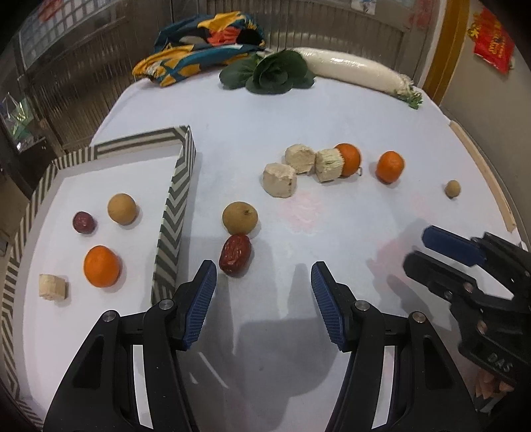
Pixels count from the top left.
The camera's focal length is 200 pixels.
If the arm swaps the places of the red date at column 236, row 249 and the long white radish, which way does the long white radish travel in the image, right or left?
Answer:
Left
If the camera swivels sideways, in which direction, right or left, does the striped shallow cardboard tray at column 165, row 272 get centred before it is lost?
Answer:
Left
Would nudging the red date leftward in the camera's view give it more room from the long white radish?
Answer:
Yes
